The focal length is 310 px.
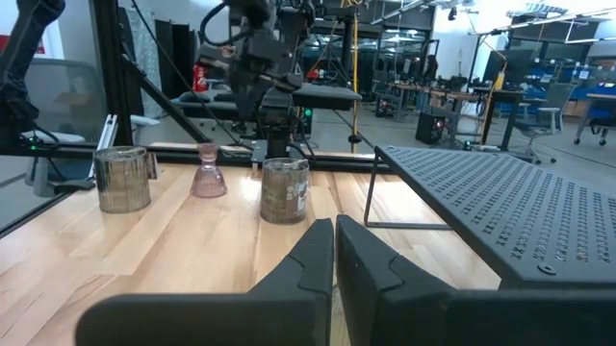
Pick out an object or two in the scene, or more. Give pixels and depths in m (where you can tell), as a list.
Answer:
- pink glass holder (208,171)
- silvery holder (285,190): 0.477 m

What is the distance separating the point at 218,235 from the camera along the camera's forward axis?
450mm

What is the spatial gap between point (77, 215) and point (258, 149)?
39.2 centimetres

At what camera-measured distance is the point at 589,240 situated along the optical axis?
0.771 ft

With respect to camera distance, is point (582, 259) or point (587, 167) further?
point (587, 167)

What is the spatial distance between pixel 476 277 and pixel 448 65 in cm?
444.1

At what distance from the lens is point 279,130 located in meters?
0.702

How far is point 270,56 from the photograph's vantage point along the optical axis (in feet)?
1.580

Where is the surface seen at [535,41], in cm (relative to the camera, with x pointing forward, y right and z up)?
(396.7, 293.6, 170.6)

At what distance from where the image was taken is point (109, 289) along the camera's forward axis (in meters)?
0.333

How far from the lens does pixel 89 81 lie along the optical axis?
1295mm

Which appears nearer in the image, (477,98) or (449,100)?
(477,98)

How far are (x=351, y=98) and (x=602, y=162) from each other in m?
3.824

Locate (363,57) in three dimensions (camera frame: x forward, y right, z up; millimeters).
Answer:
(4259, 770, 1606)

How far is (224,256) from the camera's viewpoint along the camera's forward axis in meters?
0.406

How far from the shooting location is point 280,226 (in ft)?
1.609

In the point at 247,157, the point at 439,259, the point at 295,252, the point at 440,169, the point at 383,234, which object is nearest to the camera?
the point at 295,252

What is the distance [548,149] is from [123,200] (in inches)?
181.42
